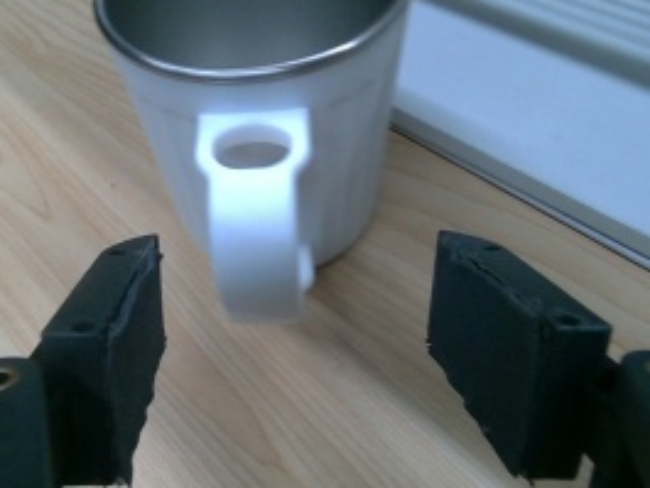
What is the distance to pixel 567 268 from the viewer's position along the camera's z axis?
0.210 m

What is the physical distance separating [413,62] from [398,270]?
0.103 m

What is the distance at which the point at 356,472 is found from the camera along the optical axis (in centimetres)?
17.2

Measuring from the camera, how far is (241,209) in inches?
4.56

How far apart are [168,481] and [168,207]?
0.109 meters

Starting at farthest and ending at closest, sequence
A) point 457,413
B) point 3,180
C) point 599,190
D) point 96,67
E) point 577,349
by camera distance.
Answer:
point 96,67 → point 3,180 → point 599,190 → point 457,413 → point 577,349

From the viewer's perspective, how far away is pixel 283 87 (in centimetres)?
12.3

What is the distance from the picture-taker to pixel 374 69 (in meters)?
0.134

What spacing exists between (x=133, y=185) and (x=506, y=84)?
168 millimetres

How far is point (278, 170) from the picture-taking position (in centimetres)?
11.9

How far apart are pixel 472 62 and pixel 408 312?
12.2cm

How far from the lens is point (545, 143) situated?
220mm

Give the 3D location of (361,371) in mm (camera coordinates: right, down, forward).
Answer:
(12, 44, 188)

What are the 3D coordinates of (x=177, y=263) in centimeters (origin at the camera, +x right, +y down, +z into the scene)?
(-5.9, 0.8, 20.8)

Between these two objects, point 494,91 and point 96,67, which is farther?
point 96,67

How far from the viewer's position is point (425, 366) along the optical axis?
0.190 m

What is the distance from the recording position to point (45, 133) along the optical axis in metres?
0.246

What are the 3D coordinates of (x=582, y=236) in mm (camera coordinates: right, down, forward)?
(96, -3, 217)

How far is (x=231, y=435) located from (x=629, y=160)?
6.95 inches

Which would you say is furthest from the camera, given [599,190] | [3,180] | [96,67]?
[96,67]

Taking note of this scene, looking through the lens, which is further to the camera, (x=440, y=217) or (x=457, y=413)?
(x=440, y=217)

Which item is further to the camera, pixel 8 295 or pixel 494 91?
pixel 494 91
